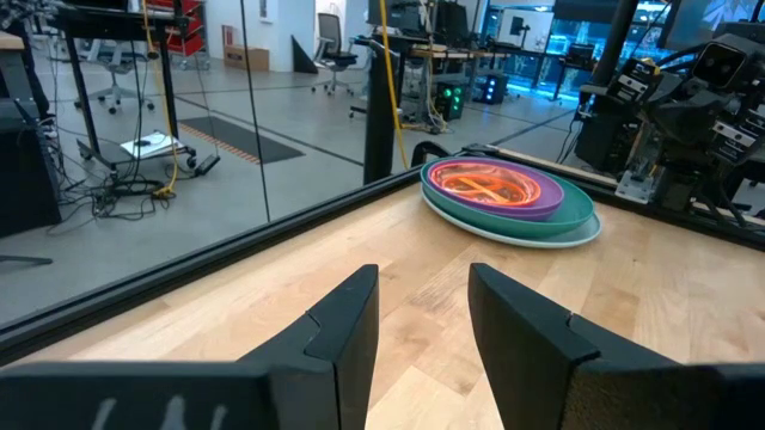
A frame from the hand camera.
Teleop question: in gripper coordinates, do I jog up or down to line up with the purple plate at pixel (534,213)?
down
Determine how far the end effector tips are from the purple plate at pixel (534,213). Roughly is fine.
0.43 m
